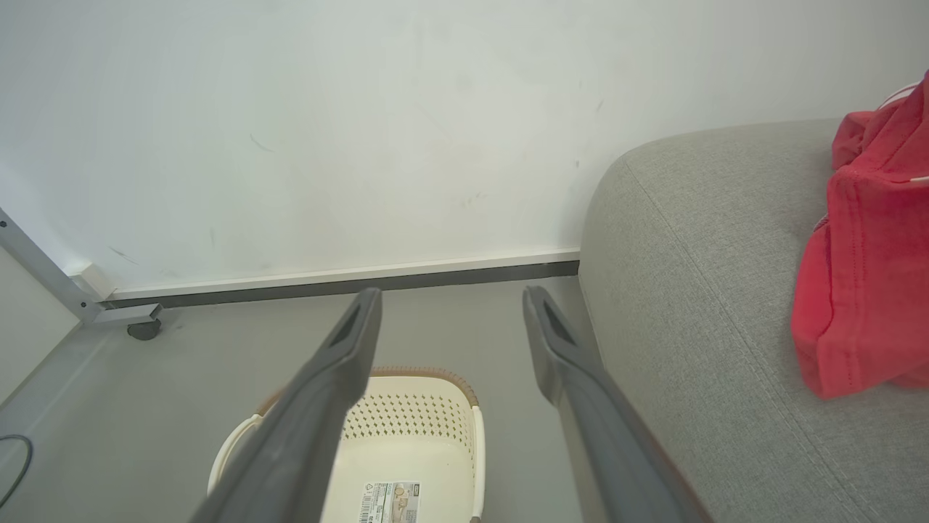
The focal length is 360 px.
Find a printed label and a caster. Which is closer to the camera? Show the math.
Printed label: pixel (388, 498), depth: about 50.2 cm
Caster: pixel (143, 331), depth: about 79.4 cm
Depths: 50.2 < 79.4
Closer to the camera: printed label
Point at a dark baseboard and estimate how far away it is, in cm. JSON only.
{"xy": [514, 273], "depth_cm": 76.7}
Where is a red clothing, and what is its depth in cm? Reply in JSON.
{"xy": [859, 324], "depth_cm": 19.4}
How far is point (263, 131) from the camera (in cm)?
60.4
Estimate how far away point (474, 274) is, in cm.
77.7
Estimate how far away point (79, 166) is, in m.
0.65
